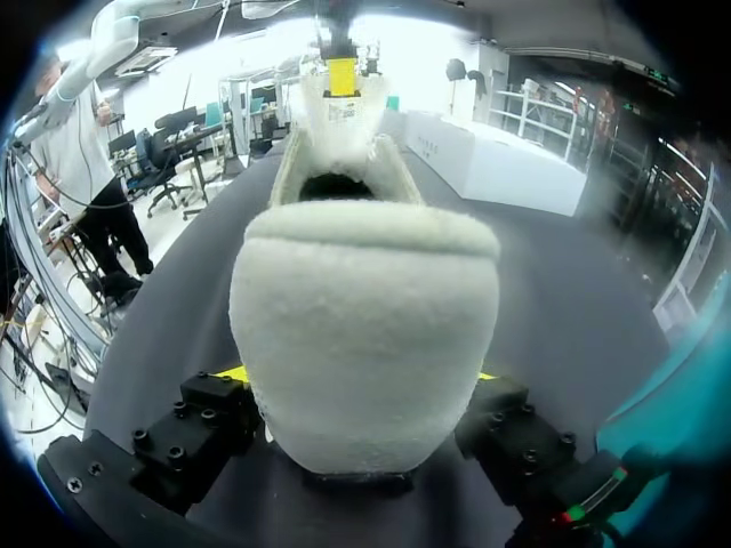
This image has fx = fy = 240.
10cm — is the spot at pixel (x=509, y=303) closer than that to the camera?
no
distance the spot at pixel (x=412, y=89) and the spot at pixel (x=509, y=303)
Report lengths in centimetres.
around 479.0cm
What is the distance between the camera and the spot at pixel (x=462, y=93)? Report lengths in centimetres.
around 329.5cm
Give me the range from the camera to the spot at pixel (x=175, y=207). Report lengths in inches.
around 79.8in
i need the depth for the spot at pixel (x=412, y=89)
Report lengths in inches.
around 132.5in
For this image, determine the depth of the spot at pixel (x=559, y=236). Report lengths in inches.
around 10.5in
